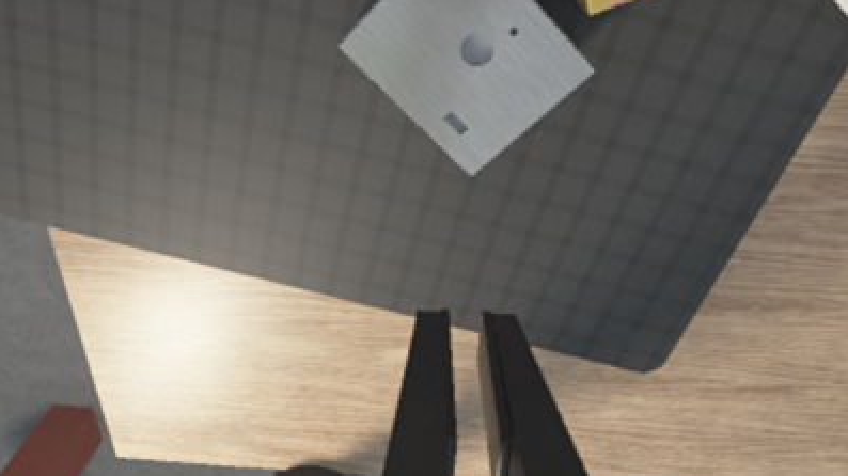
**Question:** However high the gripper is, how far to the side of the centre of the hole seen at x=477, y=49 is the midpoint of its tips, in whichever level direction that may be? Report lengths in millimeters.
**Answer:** 10 mm

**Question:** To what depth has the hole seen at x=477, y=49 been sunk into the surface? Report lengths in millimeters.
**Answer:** 7 mm

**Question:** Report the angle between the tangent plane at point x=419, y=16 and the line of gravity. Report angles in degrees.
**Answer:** 90°

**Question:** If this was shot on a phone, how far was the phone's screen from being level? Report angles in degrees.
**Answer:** 30°

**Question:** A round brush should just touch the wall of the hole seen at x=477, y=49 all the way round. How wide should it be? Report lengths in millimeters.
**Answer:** 18 mm

